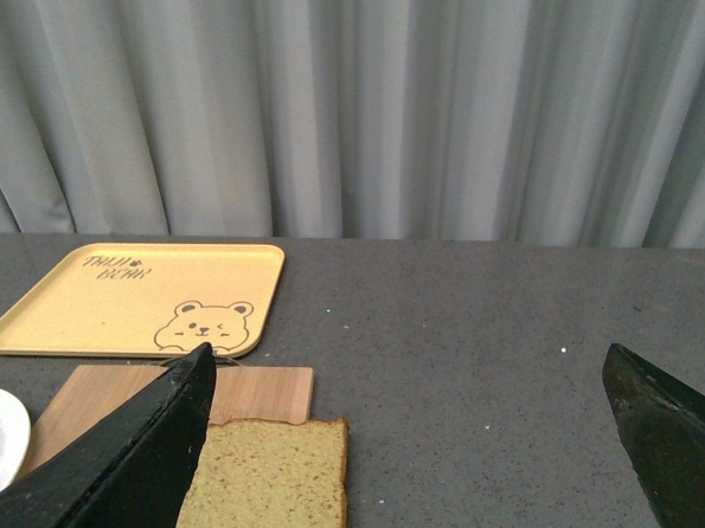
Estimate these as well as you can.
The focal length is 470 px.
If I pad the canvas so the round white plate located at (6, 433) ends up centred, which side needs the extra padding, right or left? Left
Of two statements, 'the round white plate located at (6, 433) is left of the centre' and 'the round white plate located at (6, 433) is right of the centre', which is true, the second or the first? The first
